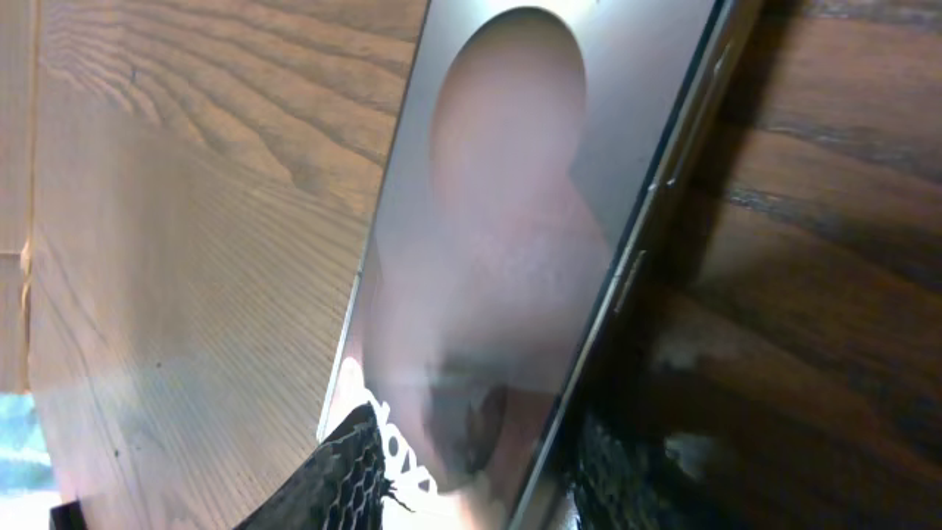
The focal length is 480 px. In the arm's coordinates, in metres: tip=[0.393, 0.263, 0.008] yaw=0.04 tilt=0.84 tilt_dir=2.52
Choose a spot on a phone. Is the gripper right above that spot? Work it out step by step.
Phone: at (564, 90)
Where the gripper would land: (481, 432)
Error right in the picture ≈ 0.023 m
Error up in the picture ≈ 0.065 m
Picture right, in the arm's axes = (cos(yaw), sin(yaw)) = (cos(0.04), sin(0.04)) = (0.999, 0.040)
Picture up, in the arm's axes = (-sin(yaw), cos(yaw)) = (-0.040, 0.999)
Move = error right · picture right + error up · picture up = 0.023 · (0.999, 0.040) + 0.065 · (-0.040, 0.999) = (0.020, 0.066) m
New position = tip + move = (0.393, 0.263) + (0.020, 0.066) = (0.413, 0.329) m
Length of the move = √(0.020² + 0.066²) = 0.069 m
Lined up (within 0.02 m)? 0.069 ≥ 0.02, so no
